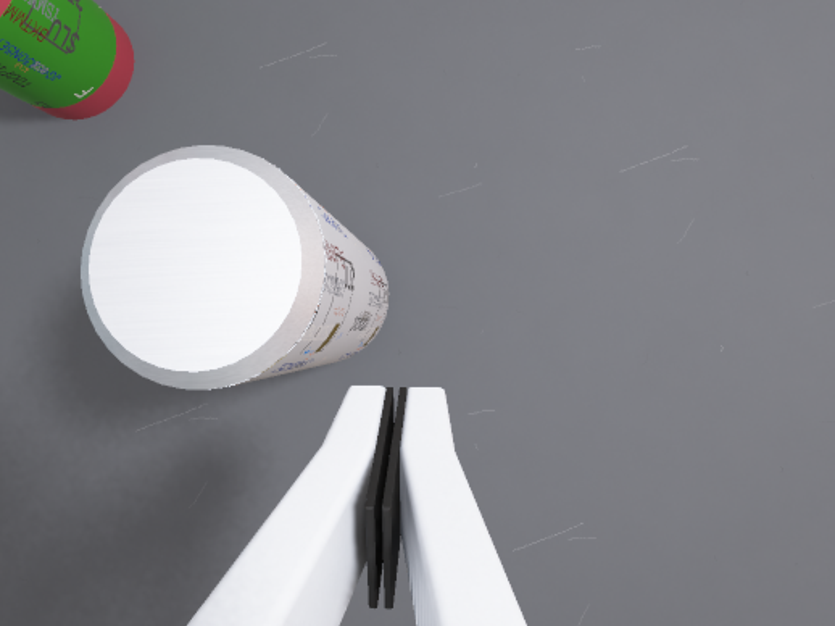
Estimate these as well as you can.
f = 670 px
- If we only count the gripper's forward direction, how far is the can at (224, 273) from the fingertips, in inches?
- Approx. 1.0 inches.
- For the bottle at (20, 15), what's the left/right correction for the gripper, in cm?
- About 13.1 centimetres left, I think.
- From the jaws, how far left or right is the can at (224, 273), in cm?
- Roughly 3.8 centimetres left for the can at (224, 273).
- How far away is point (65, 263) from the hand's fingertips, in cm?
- 21.6 centimetres, roughly.
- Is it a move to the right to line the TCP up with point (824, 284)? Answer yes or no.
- Yes
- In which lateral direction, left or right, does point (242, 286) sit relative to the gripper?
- It's left for point (242, 286).
